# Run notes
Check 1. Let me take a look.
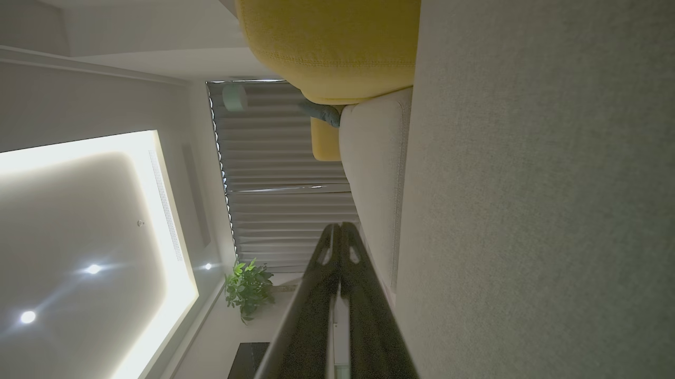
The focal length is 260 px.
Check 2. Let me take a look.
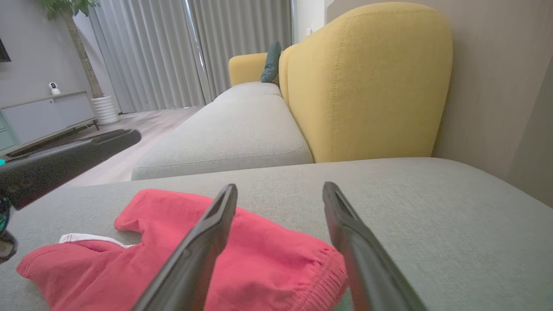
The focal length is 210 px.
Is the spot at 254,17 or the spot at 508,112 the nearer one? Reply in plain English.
The nearer to the camera, of the spot at 254,17 and the spot at 508,112, is the spot at 508,112.
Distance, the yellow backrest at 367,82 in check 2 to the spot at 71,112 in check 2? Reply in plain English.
The yellow backrest at 367,82 in check 2 and the spot at 71,112 in check 2 are 3.16 metres apart.
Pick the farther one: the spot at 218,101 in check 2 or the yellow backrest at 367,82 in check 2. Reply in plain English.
Of the two, the spot at 218,101 in check 2 and the yellow backrest at 367,82 in check 2, the farther is the spot at 218,101 in check 2.
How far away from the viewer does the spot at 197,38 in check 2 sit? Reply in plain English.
The camera's distance to the spot at 197,38 in check 2 comes out to 3.27 metres.
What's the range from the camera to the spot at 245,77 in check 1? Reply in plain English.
The scene depth at the spot at 245,77 in check 1 is 3.32 metres.
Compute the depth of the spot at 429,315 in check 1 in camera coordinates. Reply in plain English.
In camera coordinates, the spot at 429,315 in check 1 has a depth of 0.30 metres.
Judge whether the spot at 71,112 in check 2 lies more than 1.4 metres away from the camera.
Yep.
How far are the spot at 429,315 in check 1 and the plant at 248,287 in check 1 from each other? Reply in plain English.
Measured in 3D, the distance from the spot at 429,315 in check 1 to the plant at 248,287 in check 1 is 3.72 metres.
